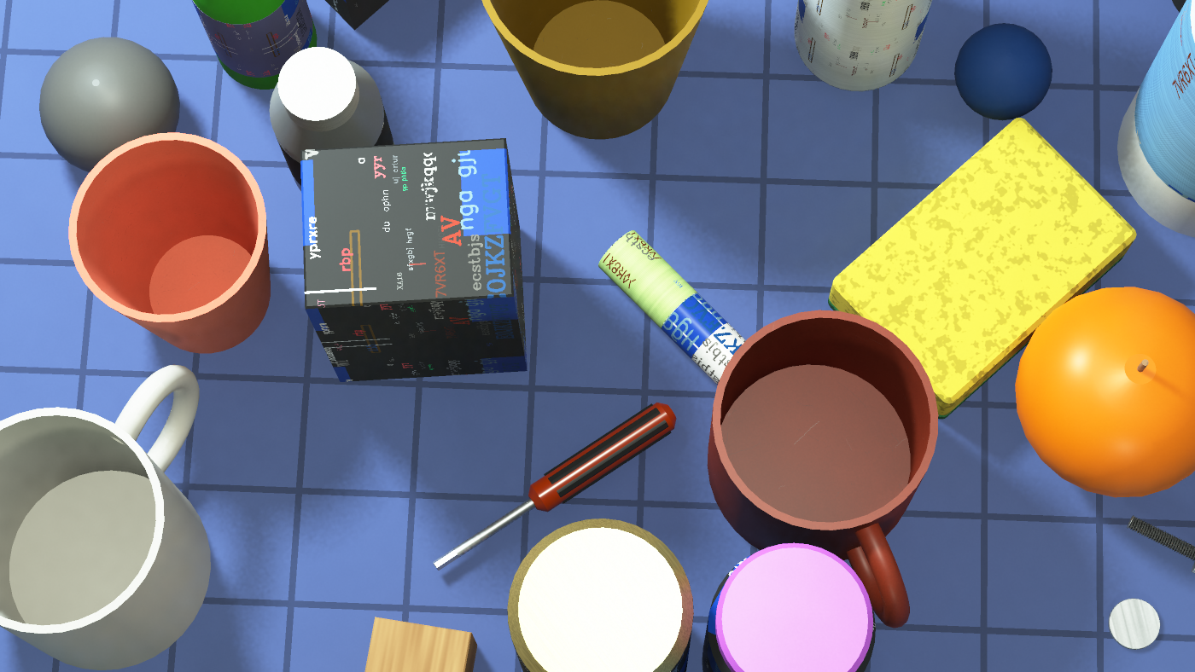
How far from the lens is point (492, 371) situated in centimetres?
106.7

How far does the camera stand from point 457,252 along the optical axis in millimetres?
961

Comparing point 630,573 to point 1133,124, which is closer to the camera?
point 630,573

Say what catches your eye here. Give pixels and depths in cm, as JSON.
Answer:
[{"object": "bottle", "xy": [325, 107], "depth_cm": 100.1}, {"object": "screwdriver", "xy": [581, 470], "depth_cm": 104.6}]

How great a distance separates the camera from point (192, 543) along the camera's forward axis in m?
1.010

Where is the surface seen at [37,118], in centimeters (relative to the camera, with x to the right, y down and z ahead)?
(-23.6, -9.2, 110.1)

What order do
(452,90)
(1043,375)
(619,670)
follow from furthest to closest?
(452,90) > (1043,375) > (619,670)

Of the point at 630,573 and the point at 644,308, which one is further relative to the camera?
the point at 644,308

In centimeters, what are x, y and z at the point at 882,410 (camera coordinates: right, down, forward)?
(11.5, 3.0, 106.0)

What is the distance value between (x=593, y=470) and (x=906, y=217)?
0.531 feet

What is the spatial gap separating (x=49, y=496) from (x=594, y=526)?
254 millimetres

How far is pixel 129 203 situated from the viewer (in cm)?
103.0

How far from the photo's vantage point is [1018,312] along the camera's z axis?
1.041m

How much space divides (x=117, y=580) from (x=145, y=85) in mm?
199

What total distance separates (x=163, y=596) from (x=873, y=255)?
0.310 metres

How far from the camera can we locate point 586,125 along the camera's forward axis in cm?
106.9

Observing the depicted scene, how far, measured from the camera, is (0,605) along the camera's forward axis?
3.299ft

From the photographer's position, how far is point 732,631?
0.920 metres
